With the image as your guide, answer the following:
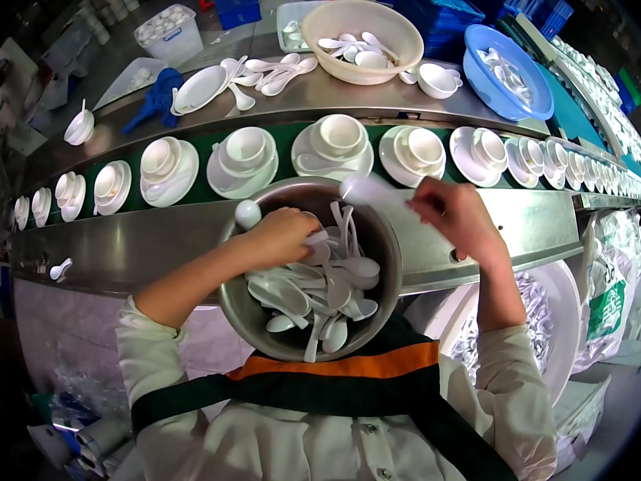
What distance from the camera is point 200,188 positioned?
0.46 metres

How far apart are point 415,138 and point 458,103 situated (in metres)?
0.24

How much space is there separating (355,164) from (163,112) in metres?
0.49

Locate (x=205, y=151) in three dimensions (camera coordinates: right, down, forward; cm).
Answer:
(-26.1, -19.9, 49.1)

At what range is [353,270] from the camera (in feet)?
1.11

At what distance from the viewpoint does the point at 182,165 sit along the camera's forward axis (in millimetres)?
470

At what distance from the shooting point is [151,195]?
456 millimetres

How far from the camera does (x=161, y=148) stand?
0.44 m

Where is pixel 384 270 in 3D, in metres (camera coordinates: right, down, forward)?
(0.090, 0.042, 0.337)

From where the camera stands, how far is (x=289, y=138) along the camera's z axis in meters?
0.51

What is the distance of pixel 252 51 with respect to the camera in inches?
61.88

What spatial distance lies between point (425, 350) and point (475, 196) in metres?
0.18

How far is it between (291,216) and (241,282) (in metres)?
0.14

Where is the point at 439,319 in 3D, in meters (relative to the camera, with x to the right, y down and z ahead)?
(0.400, 0.271, 0.733)

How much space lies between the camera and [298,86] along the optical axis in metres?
0.49

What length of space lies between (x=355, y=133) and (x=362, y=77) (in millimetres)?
139

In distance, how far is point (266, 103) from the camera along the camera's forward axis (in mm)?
472

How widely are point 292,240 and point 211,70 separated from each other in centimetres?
48.5
